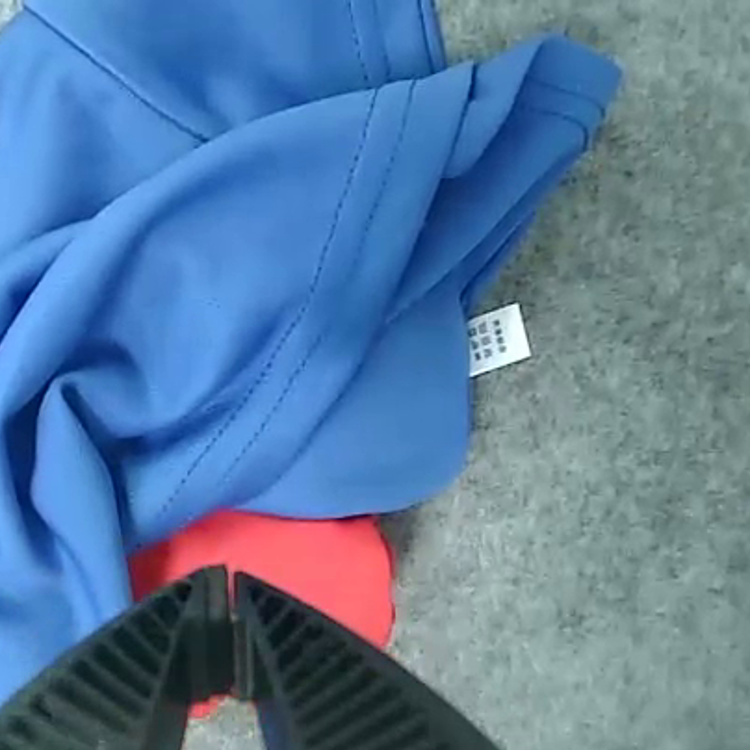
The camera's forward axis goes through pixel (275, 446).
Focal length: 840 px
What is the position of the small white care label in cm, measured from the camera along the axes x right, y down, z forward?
(5.5, -2.8, 20.6)

